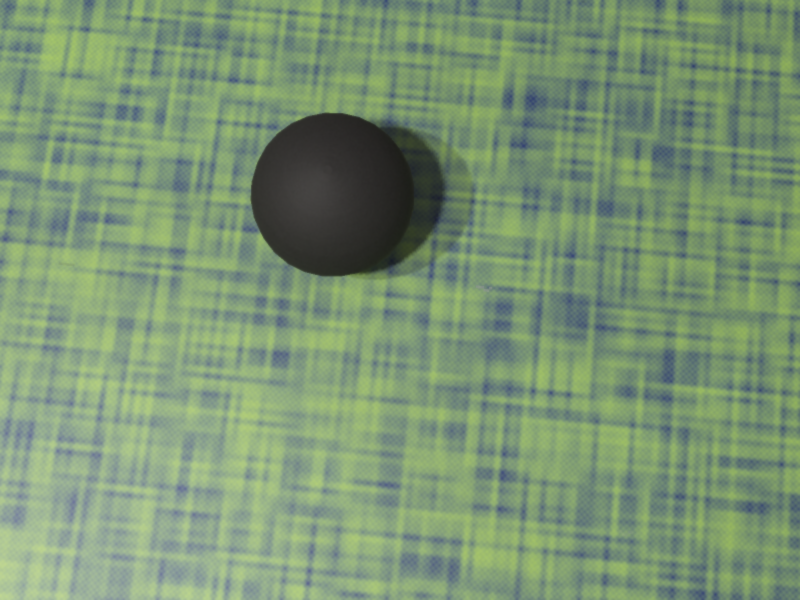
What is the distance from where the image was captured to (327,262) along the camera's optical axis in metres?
0.239

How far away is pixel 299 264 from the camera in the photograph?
0.243 meters

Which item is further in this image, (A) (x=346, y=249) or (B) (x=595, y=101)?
(B) (x=595, y=101)

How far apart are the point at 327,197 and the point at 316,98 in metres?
0.053

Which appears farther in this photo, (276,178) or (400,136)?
(400,136)

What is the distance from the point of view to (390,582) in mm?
250

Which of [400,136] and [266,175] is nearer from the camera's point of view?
[266,175]

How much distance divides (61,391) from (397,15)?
5.00 inches

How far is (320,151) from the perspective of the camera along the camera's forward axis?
0.232 metres

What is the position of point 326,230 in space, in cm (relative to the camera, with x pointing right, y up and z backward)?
(-1.6, 1.5, -23.2)

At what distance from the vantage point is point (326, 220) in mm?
231

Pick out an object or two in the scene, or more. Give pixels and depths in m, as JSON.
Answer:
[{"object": "ball", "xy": [332, 194], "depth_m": 0.230}]

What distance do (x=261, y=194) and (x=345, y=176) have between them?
0.021 meters

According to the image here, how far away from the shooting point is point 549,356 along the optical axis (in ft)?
0.855

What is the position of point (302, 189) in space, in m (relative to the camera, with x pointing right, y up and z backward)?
(-0.021, 0.024, -0.231)

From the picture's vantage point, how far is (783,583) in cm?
25.0

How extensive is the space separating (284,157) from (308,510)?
0.083 m

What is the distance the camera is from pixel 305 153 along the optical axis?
0.232 meters
